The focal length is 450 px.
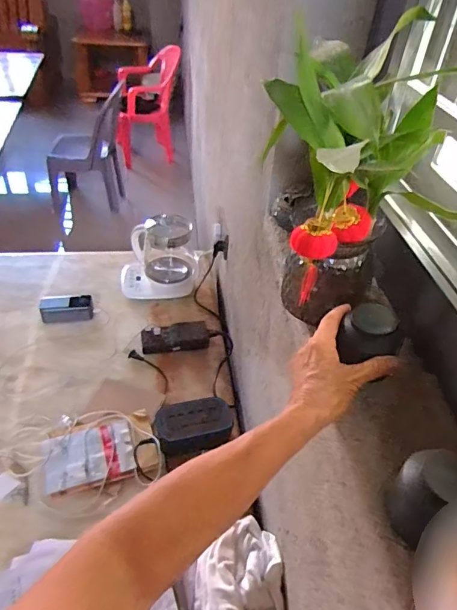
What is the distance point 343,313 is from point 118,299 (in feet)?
3.076

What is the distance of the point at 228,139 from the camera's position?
4.137ft

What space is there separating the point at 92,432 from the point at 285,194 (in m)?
0.625

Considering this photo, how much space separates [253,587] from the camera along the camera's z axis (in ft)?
2.215

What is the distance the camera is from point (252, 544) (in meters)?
0.721

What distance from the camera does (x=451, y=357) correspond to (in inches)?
17.21

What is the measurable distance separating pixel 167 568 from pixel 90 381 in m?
0.800

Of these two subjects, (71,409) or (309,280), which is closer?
(309,280)

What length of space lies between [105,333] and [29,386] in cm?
21.2

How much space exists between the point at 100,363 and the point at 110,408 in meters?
0.132

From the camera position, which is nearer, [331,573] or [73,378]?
[331,573]

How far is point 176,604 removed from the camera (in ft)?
2.243

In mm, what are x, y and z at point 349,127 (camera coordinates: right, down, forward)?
(101, -147, 376)

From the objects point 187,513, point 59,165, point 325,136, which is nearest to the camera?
point 187,513

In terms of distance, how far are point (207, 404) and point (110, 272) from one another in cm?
60.4

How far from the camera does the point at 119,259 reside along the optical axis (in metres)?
1.406

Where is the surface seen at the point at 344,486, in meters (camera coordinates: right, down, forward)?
(0.113, 0.176, 0.438)

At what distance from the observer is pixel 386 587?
0.358 metres

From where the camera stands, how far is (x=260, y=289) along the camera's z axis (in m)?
0.813

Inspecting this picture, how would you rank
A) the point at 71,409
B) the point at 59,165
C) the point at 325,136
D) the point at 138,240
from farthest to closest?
the point at 59,165, the point at 138,240, the point at 71,409, the point at 325,136

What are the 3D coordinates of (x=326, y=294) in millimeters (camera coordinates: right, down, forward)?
(113, -12, 522)

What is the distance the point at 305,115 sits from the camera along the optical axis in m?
0.391
